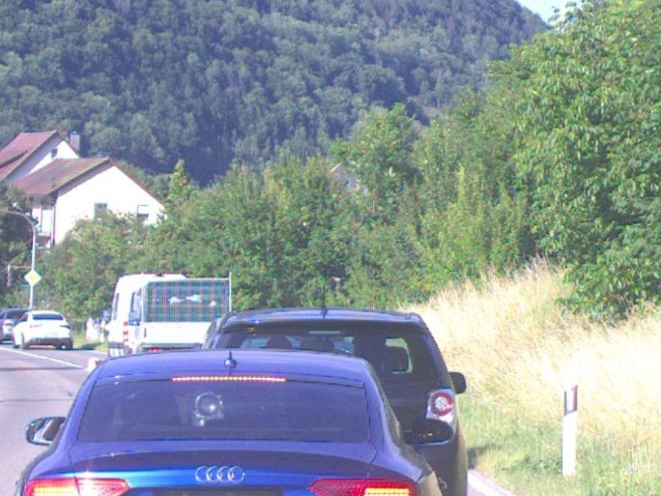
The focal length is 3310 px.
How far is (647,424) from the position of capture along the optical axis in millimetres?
33172

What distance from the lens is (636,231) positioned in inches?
2374

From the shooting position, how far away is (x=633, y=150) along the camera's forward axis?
58938 millimetres

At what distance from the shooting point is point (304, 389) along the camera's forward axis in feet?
44.5

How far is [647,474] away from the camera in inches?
1083

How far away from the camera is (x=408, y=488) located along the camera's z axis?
42.1 feet

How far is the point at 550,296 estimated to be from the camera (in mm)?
68051

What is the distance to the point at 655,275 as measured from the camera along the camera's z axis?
59435mm

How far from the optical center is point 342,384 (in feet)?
44.7
